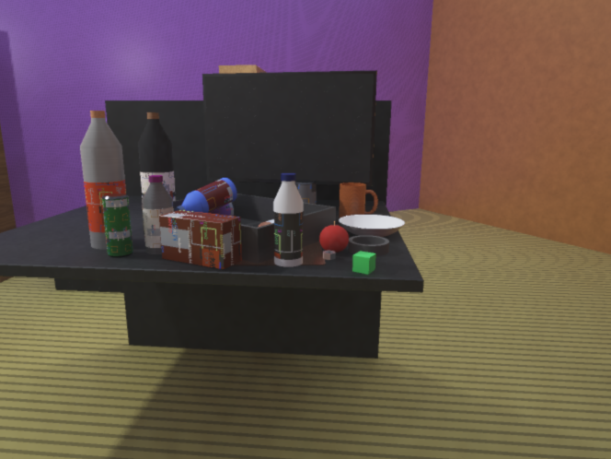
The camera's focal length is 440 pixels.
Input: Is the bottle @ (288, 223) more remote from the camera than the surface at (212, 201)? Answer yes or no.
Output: no
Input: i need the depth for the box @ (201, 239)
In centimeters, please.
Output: approx. 88.1 cm
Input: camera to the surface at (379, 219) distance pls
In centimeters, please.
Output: approx. 123.3 cm
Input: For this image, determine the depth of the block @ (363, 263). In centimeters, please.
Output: approx. 85.9 cm
